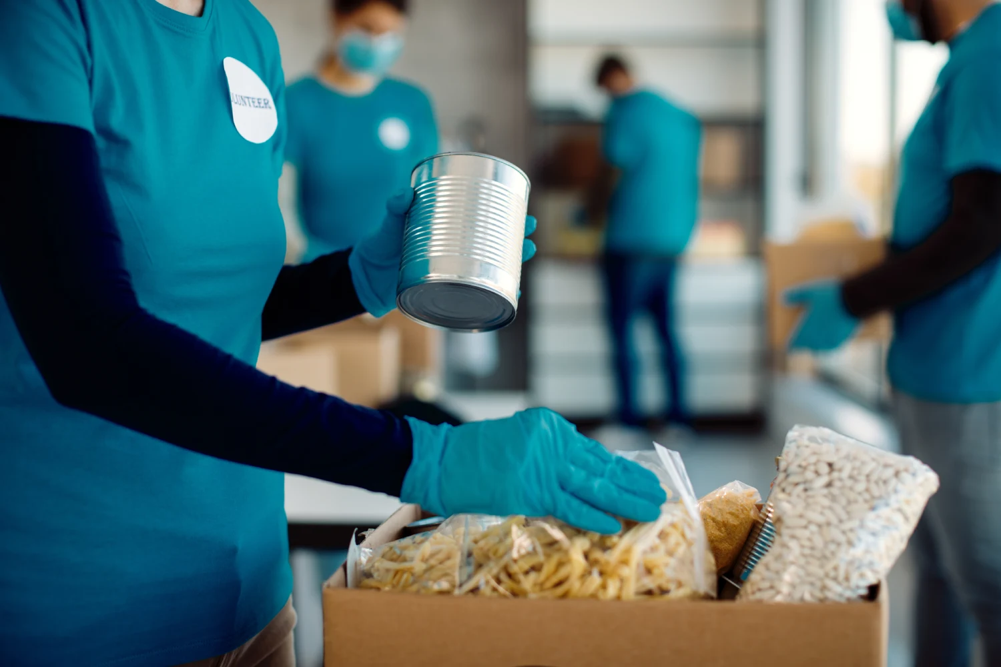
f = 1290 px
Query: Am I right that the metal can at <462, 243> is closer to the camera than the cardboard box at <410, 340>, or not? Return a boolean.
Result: True
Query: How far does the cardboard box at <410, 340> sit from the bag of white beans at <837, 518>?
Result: Around 1.702 meters.
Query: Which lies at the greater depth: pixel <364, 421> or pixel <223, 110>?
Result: Pixel <223, 110> is further.
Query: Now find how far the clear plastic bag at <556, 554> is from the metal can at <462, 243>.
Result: Close to 0.238 meters.
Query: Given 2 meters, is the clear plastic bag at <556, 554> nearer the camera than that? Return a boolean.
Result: True
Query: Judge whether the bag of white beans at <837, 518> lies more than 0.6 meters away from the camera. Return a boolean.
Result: True
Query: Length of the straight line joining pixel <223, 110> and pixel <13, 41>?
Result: About 0.199 meters, straight-line.
